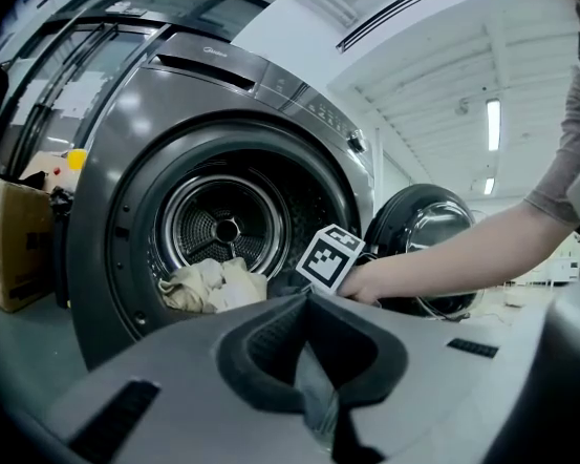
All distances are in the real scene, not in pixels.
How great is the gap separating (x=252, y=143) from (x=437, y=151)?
12.807 ft

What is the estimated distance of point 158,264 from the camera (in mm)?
486

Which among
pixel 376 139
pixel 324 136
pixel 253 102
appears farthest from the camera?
pixel 376 139

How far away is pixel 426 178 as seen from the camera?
3.195 meters

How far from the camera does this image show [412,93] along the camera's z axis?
129.1cm

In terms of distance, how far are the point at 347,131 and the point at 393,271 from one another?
0.339 meters

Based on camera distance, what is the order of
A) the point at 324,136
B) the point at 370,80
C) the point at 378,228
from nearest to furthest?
1. the point at 324,136
2. the point at 378,228
3. the point at 370,80

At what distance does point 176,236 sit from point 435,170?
16.031 ft

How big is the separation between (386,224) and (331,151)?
0.206 meters

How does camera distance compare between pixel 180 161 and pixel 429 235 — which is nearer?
pixel 180 161

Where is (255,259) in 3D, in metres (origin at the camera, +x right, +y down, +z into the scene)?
(-0.162, 0.131, 0.737)

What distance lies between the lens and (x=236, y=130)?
0.213 meters

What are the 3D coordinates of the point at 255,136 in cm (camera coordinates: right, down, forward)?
(-5.9, -15.3, 23.0)

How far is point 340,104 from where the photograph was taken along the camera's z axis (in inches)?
60.37

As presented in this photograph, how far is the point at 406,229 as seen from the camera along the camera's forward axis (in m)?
0.314

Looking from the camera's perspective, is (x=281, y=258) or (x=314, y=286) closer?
(x=314, y=286)

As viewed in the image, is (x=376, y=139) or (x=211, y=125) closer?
(x=211, y=125)

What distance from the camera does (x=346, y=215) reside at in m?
0.358

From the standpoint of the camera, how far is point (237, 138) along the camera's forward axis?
0.216m

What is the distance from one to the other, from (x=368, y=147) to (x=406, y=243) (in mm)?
286

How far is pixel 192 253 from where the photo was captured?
1.956 feet

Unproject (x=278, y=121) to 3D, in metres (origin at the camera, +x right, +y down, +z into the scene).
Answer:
(-0.023, -0.190, 0.236)

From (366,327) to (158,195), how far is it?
0.818 feet
